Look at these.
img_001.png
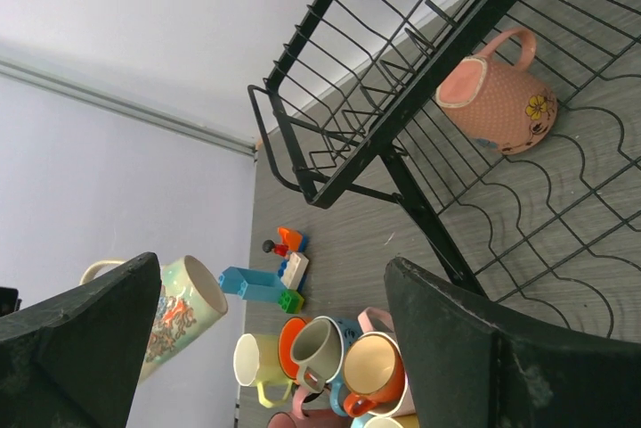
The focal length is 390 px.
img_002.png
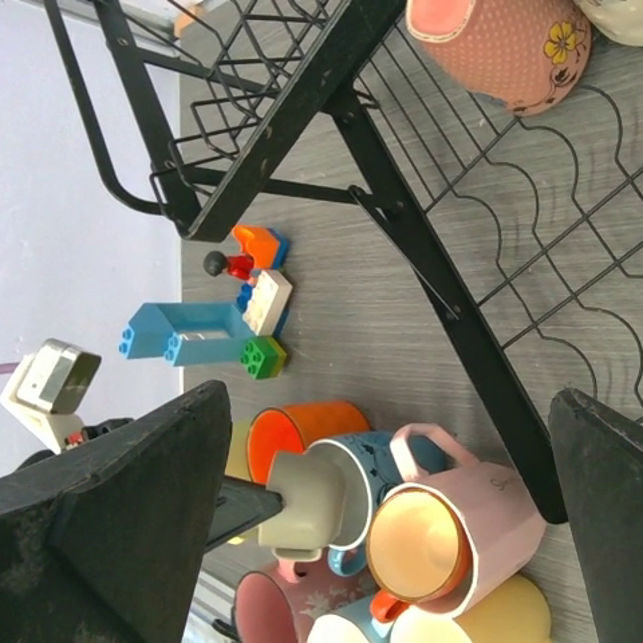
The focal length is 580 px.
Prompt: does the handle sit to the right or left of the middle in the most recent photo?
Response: right

